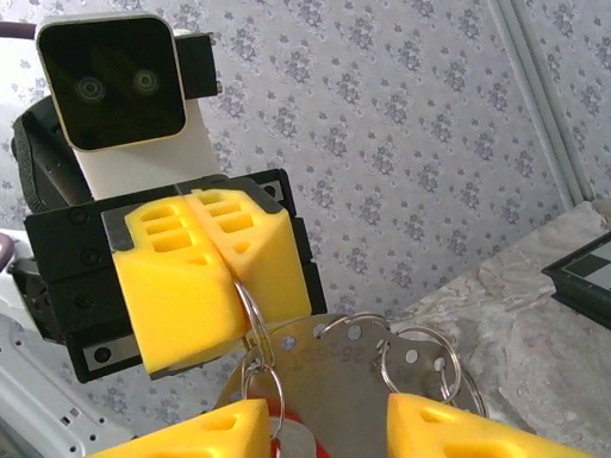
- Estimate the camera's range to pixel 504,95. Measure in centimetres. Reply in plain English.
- I'd say 79.6 cm.
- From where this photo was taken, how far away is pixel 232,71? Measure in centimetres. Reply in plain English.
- Pixel 232,71 sits about 72.0 cm away.
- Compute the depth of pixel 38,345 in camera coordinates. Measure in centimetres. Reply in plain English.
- Around 46.3 cm.
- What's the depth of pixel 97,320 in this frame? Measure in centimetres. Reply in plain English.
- Somewhere near 17.2 cm.
